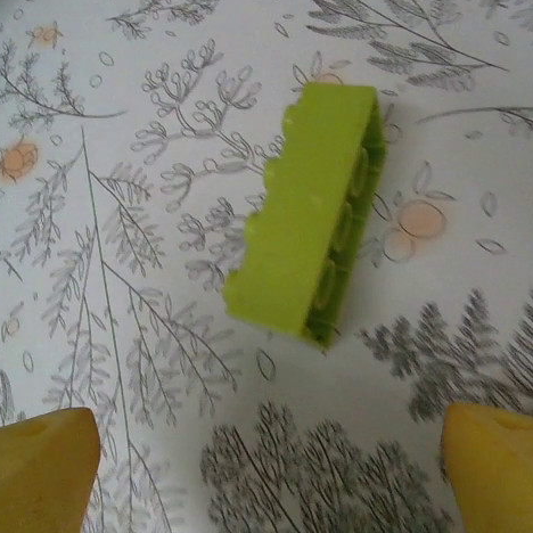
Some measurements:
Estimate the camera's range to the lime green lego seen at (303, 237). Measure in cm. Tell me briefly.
From the lens, the lime green lego seen at (303, 237) is about 10.5 centimetres away.

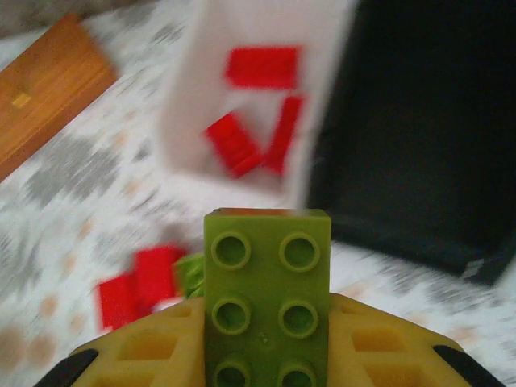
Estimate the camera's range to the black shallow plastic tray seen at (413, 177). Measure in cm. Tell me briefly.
From the lens, the black shallow plastic tray seen at (413, 177) is about 23.9 centimetres away.

